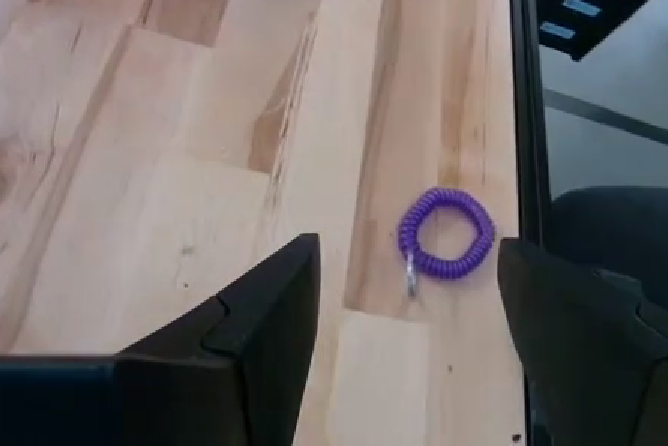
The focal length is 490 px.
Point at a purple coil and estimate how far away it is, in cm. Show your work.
Location: (440, 197)
Edge pixels: (415, 203), (478, 265)
Apparent size = sqrt((478 - 415)**2 + (265 - 203)**2) = 88 px
Actual size ~ 4.4 cm
Depth = focal length * actual size / apparent size = 490 * 4.4 / 88 = 24.5 cm
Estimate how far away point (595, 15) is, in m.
0.565
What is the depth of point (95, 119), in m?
0.219
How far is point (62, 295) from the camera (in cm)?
18.7
